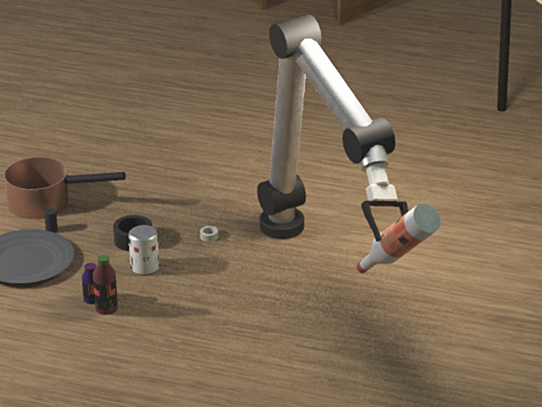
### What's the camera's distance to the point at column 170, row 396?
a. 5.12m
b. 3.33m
a

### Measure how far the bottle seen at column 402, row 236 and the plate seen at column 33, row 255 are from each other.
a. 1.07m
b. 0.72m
a

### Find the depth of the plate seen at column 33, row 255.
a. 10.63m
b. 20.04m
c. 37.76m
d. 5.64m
d

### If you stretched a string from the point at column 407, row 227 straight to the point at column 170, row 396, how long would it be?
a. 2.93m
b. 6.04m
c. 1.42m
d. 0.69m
d

